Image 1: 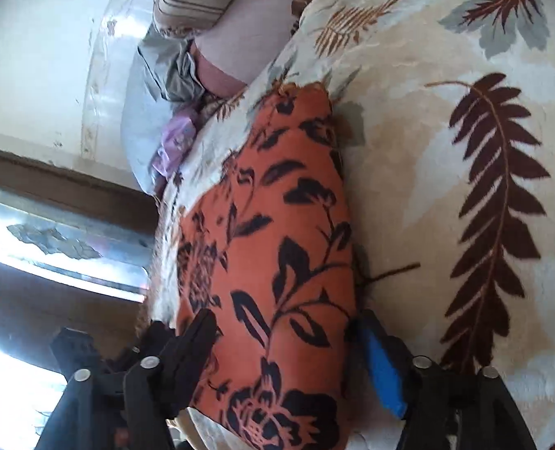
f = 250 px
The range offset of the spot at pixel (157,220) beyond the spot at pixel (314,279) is 1.13 metres.
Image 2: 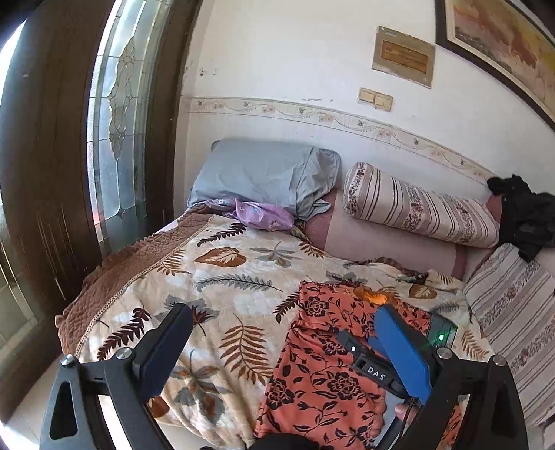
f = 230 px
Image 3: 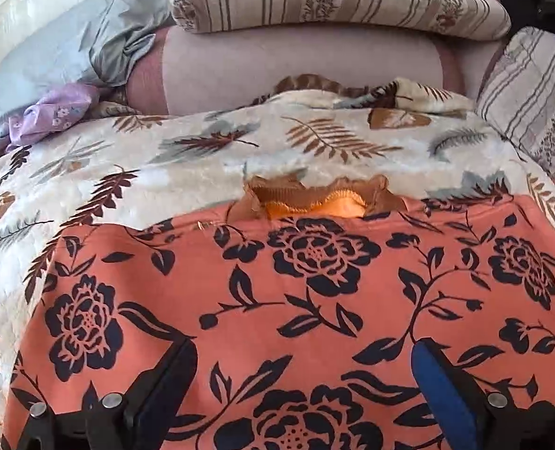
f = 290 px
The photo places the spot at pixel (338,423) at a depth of 0.10 metres.
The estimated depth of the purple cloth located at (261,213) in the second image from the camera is 0.87 metres.
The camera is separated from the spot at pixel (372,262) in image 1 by 0.14 metres.
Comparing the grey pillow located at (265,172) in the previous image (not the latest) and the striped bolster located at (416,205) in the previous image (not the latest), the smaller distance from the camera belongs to the striped bolster.
